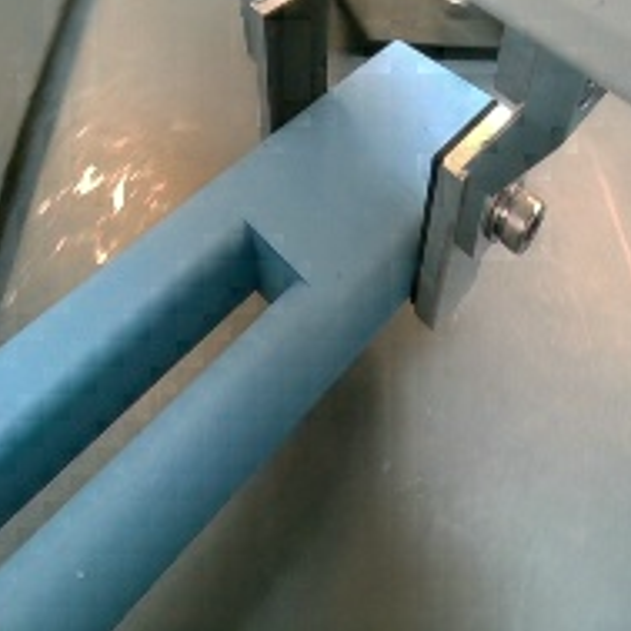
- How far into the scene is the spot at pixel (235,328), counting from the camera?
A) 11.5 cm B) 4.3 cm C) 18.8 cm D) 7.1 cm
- C
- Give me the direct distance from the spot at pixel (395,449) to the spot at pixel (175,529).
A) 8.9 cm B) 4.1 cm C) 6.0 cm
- A
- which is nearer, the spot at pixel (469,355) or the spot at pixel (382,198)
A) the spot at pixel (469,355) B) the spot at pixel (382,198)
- B
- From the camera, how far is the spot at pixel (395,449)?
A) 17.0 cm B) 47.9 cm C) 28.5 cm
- A
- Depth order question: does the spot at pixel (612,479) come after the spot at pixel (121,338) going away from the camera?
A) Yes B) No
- A
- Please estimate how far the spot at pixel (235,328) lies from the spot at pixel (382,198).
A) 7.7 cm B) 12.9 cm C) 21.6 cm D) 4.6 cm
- A
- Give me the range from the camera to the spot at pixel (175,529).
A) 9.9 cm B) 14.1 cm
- A
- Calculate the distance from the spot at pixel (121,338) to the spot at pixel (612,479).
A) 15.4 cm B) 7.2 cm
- A
